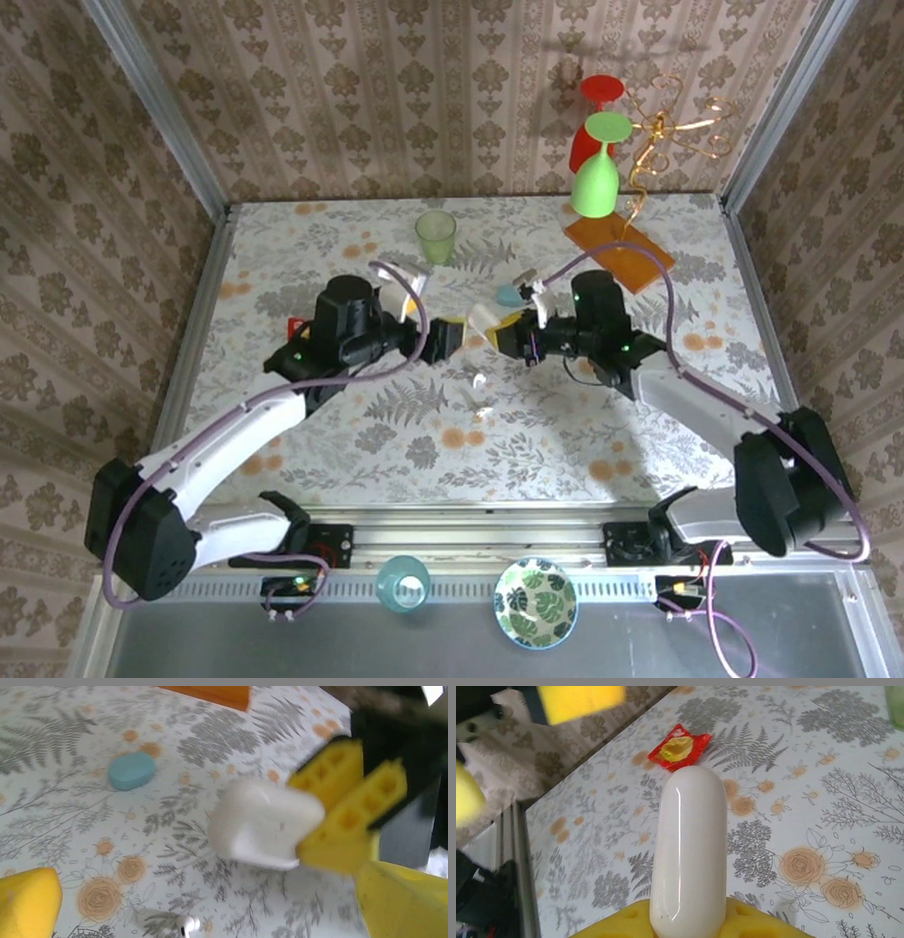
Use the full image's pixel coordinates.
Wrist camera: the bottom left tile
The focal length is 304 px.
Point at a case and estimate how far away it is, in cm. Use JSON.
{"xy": [265, 820], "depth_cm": 14.1}
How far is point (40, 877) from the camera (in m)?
0.08
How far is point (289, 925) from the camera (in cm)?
32.4
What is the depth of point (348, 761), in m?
0.17
